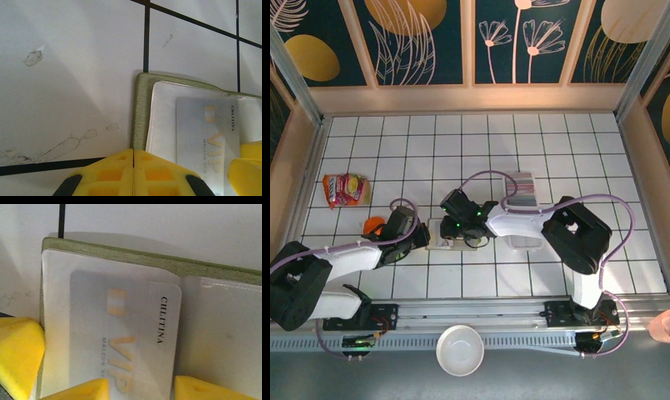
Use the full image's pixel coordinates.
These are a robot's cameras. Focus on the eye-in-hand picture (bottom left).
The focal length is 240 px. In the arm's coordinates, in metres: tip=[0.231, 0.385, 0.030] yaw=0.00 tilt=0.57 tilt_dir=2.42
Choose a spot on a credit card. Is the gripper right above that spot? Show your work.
Credit card: pixel (124, 336)
Going straight down, the gripper lands at: (148, 383)
Offset right in the image: about -0.011 m
Offset up in the image: about 0.019 m
Image right, in the arm's axes = (cos(yaw), sin(yaw)) = (cos(0.00), sin(0.00)) = (1.000, 0.000)
Image up, in the arm's axes = (-sin(yaw), cos(yaw)) = (0.000, 1.000)
Move = offset right * image right + offset up * image up = -0.011 * (1.000, 0.000) + 0.019 * (0.000, 1.000) = (-0.011, 0.019) m
Target = tip + move = (0.231, 0.385) + (-0.011, 0.019) = (0.220, 0.404) m
Length of the move = sqrt((-0.011)^2 + 0.019^2) = 0.022 m
Lined up (within 0.02 m)? 0.022 >= 0.02, so no
